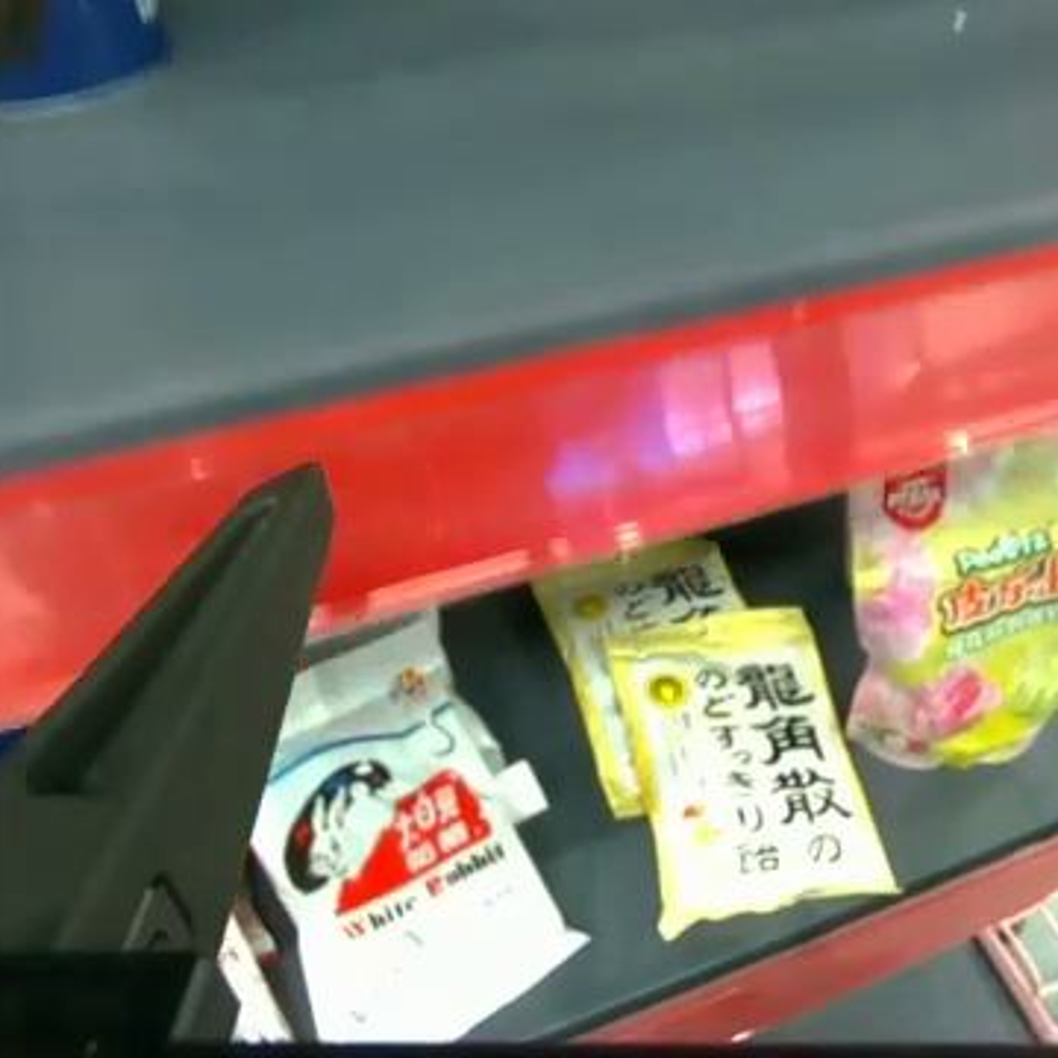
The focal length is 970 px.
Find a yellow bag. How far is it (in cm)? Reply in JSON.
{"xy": [765, 833], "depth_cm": 52.3}
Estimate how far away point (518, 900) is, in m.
0.494
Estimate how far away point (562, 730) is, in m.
0.588
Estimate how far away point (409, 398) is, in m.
0.170
